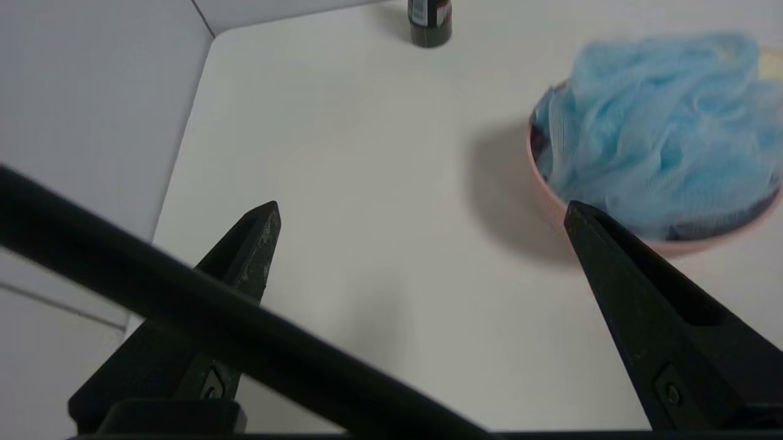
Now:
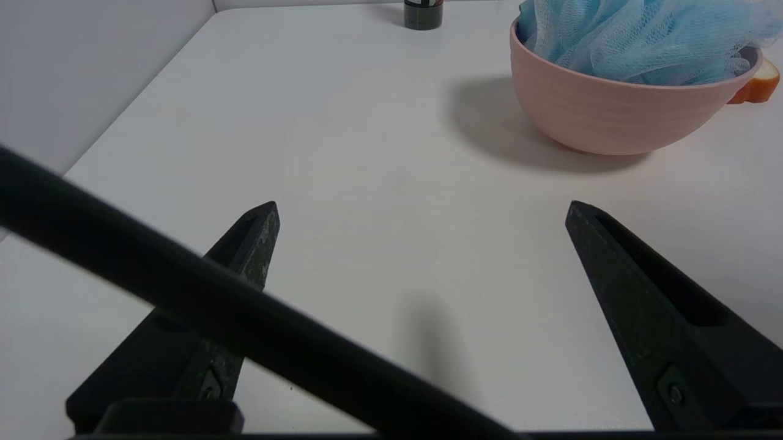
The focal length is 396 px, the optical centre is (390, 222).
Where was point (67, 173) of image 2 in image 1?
hidden
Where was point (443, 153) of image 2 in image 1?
[461, 243]
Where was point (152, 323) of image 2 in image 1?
on the gripper
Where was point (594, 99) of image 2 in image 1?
hidden
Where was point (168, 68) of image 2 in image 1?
[186, 132]
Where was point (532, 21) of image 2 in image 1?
[544, 127]
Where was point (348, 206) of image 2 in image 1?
[381, 319]
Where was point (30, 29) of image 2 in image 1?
[74, 179]
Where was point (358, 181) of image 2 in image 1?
[386, 288]
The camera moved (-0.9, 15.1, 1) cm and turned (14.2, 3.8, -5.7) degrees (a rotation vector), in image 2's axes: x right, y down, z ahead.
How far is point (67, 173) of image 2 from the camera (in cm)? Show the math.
Match in image 1: hidden, so can't triangulate
Depth by eye ≈ 29.4 cm
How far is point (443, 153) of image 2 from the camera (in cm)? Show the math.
Match in image 1: (461, 243)
Lens distortion: small
Corrected for the turn = (461, 243) rotated by (-14.2, -3.8, 5.7) degrees = (429, 350)
Parallax in y = 350 - 153 = 197 px
Pixels from centre = 350 - 222 = 128 px
Depth = (focal length * move down - pixels from centre * move ahead) / parallax = (396 * 15.1 - 128 * 1) / 197 = (5979.6 - 128) / 197 = 5851.6 / 197 = 29.7 cm
